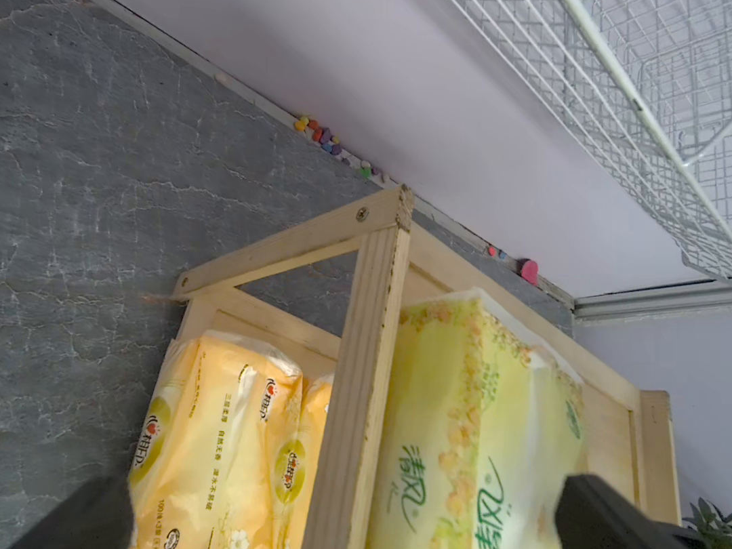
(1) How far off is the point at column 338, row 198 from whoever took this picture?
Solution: 474 millimeters
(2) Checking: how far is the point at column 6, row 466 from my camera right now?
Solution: 259 millimeters
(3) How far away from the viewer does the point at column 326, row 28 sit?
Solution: 370 millimeters
